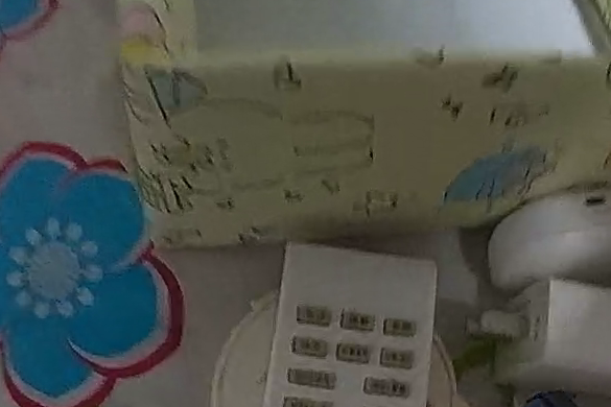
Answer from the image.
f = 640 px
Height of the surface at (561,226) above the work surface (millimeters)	39
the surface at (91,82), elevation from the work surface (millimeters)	0
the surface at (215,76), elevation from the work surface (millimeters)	95
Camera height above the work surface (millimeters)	196
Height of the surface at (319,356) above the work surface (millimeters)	29
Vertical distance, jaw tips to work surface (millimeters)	62
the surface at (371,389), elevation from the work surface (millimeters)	30
